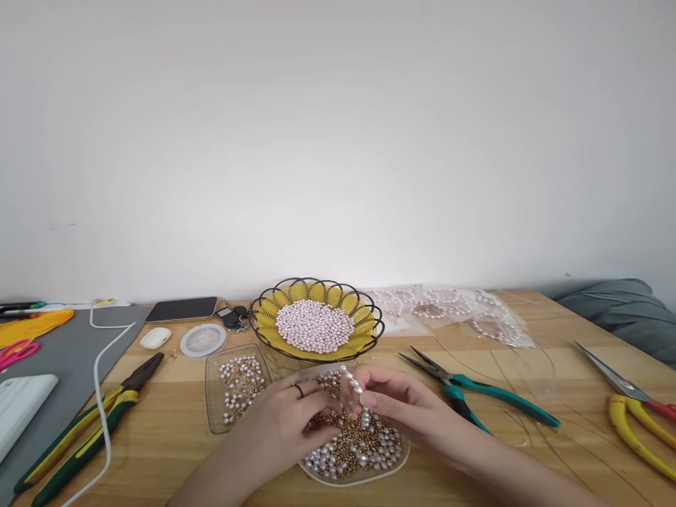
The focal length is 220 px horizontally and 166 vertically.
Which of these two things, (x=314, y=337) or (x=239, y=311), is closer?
(x=314, y=337)

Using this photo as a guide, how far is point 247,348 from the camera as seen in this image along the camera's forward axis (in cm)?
35.0

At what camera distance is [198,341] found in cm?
34.2

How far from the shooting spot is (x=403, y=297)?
1.628 ft

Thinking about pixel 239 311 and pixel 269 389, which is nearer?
pixel 269 389

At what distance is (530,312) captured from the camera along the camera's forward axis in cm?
50.9

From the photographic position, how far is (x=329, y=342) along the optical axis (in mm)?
365

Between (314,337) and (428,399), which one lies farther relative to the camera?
(314,337)

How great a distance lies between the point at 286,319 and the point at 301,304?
0.054m

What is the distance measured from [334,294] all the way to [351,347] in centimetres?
14.0

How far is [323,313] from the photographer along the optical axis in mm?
427

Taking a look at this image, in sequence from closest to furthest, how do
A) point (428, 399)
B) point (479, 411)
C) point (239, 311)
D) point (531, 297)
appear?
point (428, 399) < point (479, 411) < point (239, 311) < point (531, 297)

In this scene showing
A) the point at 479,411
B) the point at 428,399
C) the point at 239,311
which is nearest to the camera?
the point at 428,399

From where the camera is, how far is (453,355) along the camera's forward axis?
1.325ft

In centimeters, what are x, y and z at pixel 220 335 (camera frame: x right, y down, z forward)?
(-20.9, 20.1, 35.7)

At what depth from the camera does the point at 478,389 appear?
0.348m

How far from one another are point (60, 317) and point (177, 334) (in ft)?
0.980

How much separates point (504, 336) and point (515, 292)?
0.176m

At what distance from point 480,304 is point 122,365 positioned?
0.664 metres

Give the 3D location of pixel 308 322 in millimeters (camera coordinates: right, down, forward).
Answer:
(-55, 168, 401)

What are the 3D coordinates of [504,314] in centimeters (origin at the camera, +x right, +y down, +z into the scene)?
(27.6, 14.4, 49.0)

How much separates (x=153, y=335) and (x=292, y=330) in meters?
0.260

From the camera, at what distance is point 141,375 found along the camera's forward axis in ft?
0.860
